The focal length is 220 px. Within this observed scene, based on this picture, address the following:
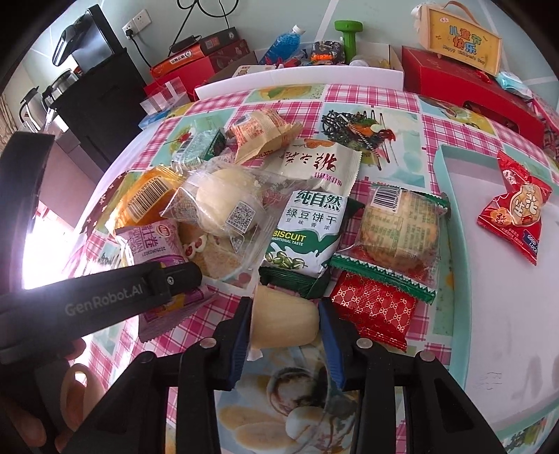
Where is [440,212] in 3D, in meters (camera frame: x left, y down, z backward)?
(-0.107, -0.023, -0.117)

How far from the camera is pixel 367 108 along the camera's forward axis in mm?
203

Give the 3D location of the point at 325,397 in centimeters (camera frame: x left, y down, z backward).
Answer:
(-2.6, 9.2, -10.6)

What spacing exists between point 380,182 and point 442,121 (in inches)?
5.57

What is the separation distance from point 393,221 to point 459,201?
0.09 m

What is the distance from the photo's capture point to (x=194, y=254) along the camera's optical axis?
176mm

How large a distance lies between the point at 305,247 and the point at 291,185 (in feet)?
0.21

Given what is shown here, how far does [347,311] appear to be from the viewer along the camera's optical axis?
119 mm

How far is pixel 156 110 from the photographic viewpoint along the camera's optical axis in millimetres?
419

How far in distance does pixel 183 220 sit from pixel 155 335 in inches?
3.82

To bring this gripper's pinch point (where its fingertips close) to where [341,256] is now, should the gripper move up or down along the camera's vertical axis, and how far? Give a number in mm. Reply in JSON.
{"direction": "up", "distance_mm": 31}

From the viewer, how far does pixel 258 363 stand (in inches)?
4.95

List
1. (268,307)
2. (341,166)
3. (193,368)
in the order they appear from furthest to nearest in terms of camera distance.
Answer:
(341,166) → (268,307) → (193,368)

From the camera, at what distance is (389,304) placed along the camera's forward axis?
0.11 meters

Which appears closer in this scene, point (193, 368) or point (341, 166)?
point (193, 368)

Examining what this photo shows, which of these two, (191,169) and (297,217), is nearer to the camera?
(297,217)

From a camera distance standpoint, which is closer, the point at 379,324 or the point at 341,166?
the point at 379,324

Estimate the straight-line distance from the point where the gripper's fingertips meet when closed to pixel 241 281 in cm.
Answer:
4.1

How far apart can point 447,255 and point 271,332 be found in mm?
135

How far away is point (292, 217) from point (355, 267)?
0.174 ft

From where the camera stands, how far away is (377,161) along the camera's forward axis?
0.18 m

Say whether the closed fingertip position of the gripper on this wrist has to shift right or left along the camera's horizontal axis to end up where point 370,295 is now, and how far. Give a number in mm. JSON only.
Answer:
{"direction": "right", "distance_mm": 51}

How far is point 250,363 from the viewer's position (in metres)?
0.13

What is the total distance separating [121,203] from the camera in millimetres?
163

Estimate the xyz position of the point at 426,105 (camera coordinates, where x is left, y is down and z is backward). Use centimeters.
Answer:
(-18.2, -18.0, -18.5)

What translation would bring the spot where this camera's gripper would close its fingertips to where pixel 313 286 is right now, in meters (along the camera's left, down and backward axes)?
(-0.017, -0.013, 0.005)

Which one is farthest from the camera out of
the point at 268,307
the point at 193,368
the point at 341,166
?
the point at 341,166
